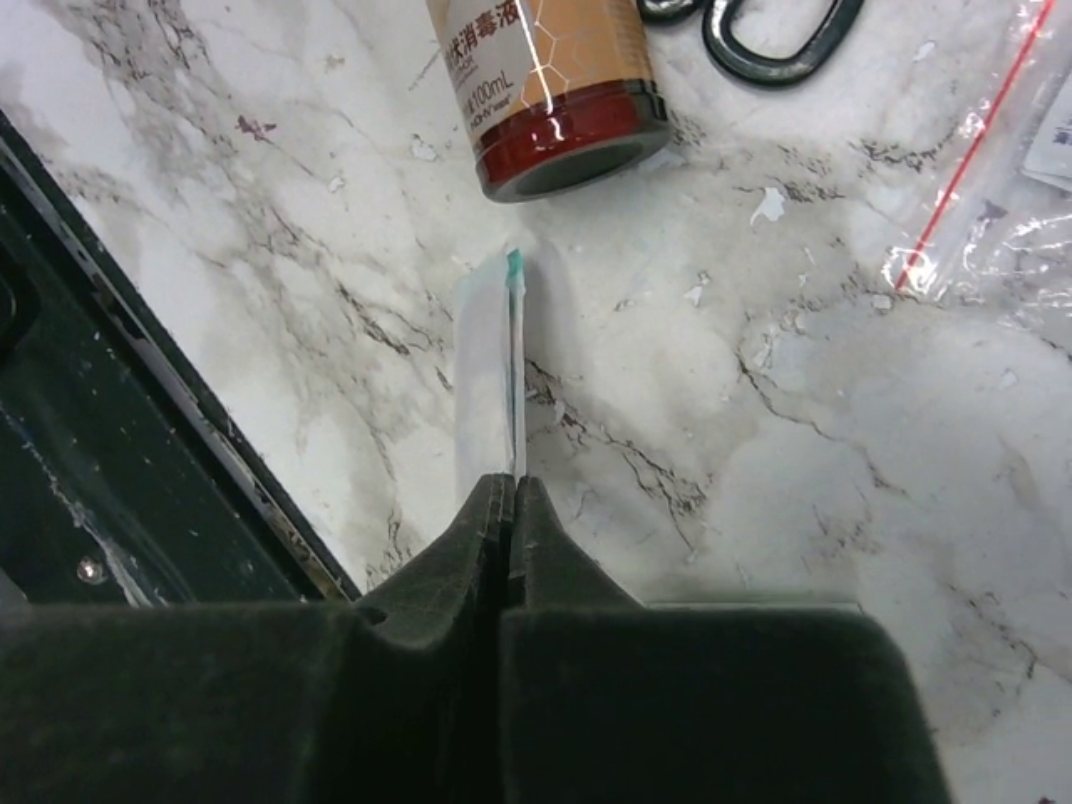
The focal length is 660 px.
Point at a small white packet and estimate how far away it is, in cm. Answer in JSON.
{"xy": [489, 322], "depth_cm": 18.4}
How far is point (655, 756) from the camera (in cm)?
2.8
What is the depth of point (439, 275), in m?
0.192
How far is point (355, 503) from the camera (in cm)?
21.9
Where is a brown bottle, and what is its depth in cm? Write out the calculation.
Position in the image: (560, 101)
Edges: (459, 106), (645, 52)
Size in the image = √((645 - 459)² + (106 - 52)²) = 194 px
Physical size ≈ 4.0 cm
Distance from the camera = focal length · physical size / size in the image = 660 · 4.0 / 194 = 13.6 cm
